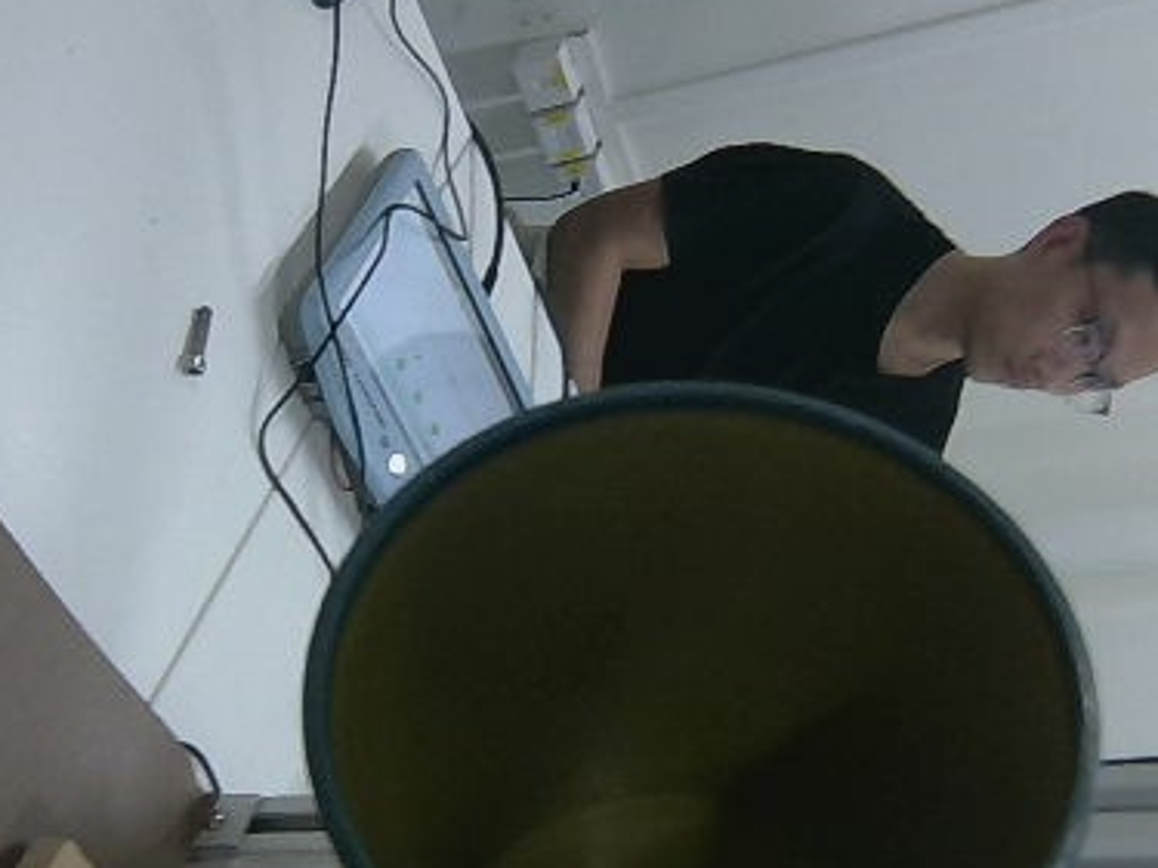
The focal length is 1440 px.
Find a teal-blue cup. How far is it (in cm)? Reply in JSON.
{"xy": [699, 702], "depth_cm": 19.5}
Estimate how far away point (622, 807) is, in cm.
21.0
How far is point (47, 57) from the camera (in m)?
0.707
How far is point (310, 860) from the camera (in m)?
0.561
